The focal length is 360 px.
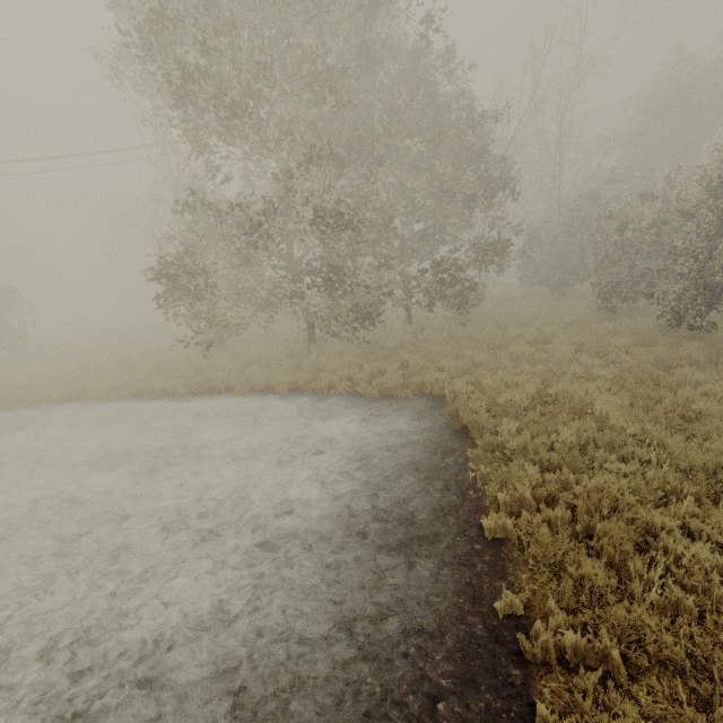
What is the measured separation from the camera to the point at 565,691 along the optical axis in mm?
3197

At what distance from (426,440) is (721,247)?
9.94 m

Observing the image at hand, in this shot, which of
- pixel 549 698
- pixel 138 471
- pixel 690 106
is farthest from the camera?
pixel 690 106

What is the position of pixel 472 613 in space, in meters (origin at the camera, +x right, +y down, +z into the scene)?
(1.23, 2.79, 4.00)

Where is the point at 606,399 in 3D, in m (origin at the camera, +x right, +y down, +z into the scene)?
(5.07, 0.78, 7.50)

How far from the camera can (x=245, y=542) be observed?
18.4 ft

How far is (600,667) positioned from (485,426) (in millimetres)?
4456

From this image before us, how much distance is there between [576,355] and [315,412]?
8.34 metres

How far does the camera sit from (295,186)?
974cm

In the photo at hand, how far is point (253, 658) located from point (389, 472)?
3.63 m

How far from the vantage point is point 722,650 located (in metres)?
3.17

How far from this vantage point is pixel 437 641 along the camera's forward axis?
12.4 ft

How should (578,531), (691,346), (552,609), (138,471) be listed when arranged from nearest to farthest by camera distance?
(552,609) → (578,531) → (138,471) → (691,346)

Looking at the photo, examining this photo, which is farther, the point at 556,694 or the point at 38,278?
the point at 38,278

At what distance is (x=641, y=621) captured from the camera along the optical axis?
339 cm

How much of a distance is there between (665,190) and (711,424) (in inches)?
541

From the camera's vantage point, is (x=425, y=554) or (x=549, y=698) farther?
(x=425, y=554)

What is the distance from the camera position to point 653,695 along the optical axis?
3.11 m

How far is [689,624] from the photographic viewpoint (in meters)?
3.63

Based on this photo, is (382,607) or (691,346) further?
(691,346)

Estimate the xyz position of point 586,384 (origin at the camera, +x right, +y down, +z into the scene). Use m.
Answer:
(5.21, 0.54, 8.36)

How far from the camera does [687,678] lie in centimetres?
320

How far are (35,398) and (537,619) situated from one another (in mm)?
17419
